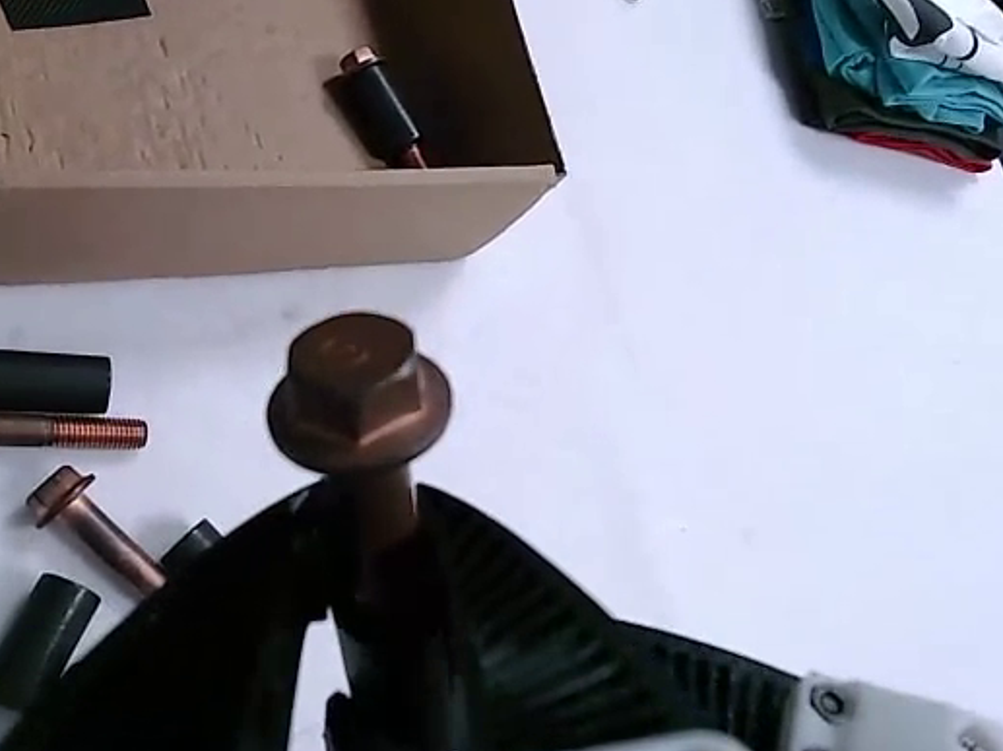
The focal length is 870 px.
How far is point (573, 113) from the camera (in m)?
0.42
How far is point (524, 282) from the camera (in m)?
0.37
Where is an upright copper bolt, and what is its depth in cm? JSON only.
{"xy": [361, 400], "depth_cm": 10.6}
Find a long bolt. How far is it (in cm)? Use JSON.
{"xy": [0, 427], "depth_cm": 24.8}
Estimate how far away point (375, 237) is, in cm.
30.9
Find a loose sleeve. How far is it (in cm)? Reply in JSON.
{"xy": [47, 381], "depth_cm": 25.4}
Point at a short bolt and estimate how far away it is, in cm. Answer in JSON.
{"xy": [99, 522], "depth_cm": 25.2}
